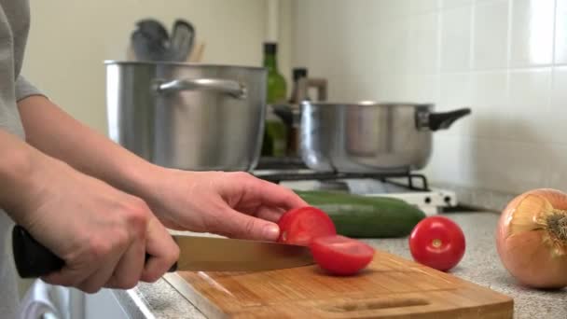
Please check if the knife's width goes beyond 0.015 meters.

Yes

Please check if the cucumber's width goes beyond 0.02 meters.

Yes

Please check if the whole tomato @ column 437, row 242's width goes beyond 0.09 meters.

No

